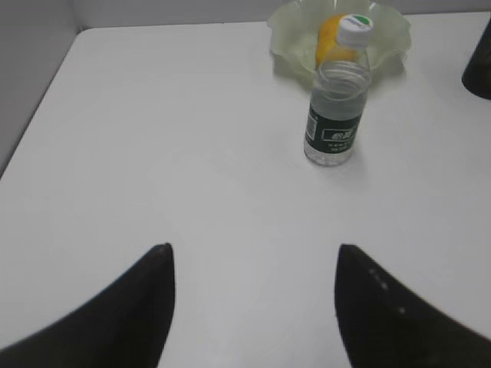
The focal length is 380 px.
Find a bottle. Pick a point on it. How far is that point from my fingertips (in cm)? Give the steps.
Where the fingertips would meet: at (254, 281), depth ~ 12.0 cm
Bottle: at (343, 78), depth ~ 36.4 cm
Ahead = object depth - fingertip depth = 36.4 - 12.0 = 24.4 cm
Right of the fingertips ~ 9.1 cm
Down from the fingertips ~ -12.3 cm
Total distance = sqrt(ahead**2 + right**2 + down**2) = sqrt(24.4**2 + 9.1**2 + (-12.3)**2) = 28.8 cm
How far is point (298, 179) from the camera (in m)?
0.438
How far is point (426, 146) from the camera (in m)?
0.467
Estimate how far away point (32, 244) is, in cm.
39.2
